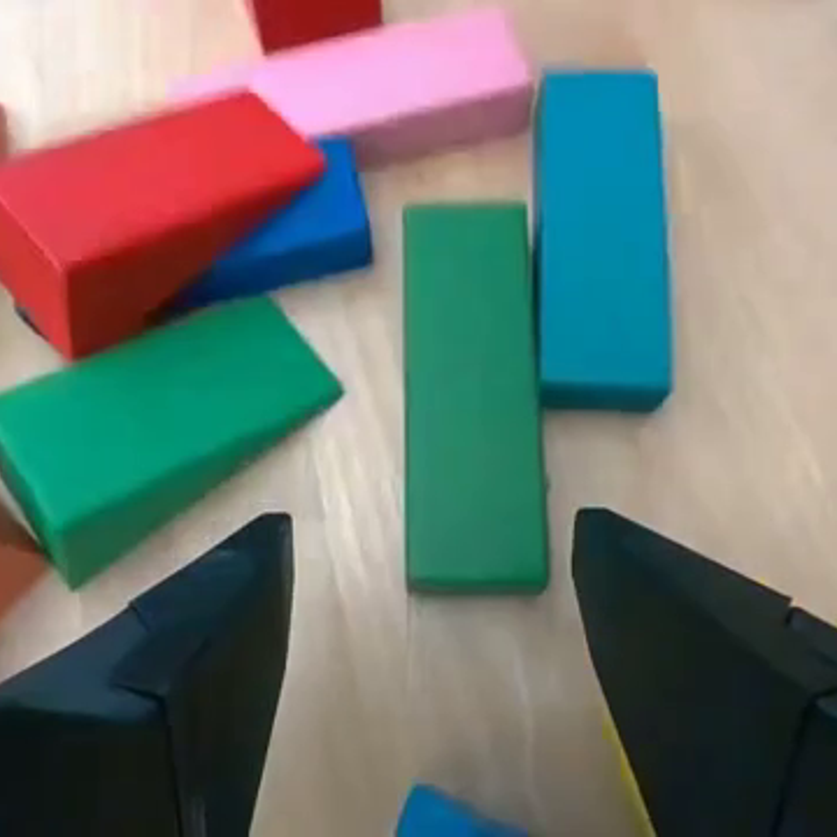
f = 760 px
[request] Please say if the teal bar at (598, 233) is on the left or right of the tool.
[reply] Right, judging by the image.
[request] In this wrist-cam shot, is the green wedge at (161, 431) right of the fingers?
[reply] No.
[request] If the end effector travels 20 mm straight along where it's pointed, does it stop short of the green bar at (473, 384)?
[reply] Yes.
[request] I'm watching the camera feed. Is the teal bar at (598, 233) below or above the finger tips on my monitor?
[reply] The teal bar at (598, 233) appears above the finger tips in the frame.
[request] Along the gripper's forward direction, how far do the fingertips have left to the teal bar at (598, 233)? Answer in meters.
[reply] Looks like 0.053 m.
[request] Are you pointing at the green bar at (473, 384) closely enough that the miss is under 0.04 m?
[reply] Yes.
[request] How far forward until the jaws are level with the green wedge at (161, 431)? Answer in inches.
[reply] 1.2 in along the approach axis.
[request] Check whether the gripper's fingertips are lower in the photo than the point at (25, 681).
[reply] No.
